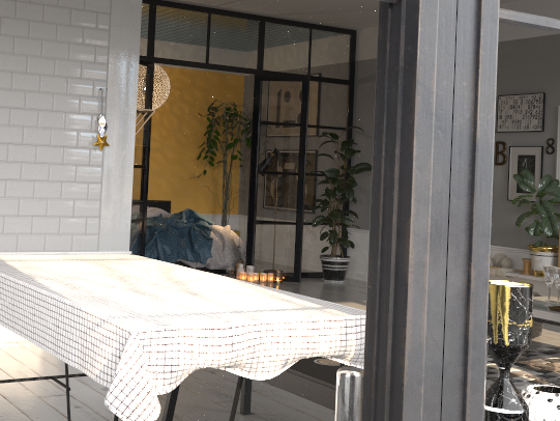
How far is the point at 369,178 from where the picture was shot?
35.5ft

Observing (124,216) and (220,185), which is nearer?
(124,216)

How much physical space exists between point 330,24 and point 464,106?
9.89 meters

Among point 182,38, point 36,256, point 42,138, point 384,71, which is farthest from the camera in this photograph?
point 182,38

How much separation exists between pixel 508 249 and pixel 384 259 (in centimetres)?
817

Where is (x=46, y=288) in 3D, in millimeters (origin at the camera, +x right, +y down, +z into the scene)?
(-765, 254, 3030)

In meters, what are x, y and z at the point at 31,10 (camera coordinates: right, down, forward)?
(-1.68, -1.35, 6.13)

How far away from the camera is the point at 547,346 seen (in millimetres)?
6939

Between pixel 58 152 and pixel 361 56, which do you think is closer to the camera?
pixel 58 152

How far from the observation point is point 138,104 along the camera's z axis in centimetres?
930

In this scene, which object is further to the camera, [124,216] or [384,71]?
[124,216]

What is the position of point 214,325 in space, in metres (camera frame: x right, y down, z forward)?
(-0.17, 0.30, 2.48)

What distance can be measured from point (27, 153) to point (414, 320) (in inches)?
217

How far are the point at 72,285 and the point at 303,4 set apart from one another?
690 cm

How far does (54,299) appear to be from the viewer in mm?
2876

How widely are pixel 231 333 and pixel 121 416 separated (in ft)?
1.19

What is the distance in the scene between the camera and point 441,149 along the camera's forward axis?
1.02 m

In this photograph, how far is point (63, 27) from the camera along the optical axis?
6.25m

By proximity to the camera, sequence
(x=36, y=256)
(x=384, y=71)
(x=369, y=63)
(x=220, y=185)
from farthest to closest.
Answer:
(x=220, y=185)
(x=369, y=63)
(x=36, y=256)
(x=384, y=71)

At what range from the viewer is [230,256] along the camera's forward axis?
10682 millimetres

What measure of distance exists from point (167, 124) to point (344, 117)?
2874 mm

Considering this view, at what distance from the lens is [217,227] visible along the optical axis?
10965 mm

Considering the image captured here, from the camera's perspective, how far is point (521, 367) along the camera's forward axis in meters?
6.01
